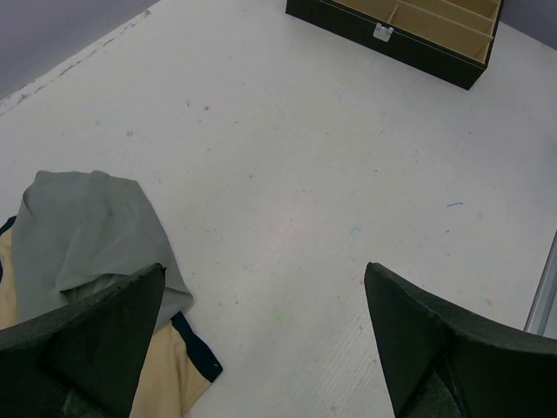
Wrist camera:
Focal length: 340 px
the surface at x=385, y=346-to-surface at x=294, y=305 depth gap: 25.3 cm
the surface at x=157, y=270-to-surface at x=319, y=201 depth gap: 29.5 cm
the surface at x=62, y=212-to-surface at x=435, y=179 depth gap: 10.1 cm
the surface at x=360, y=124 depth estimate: 49.6 cm
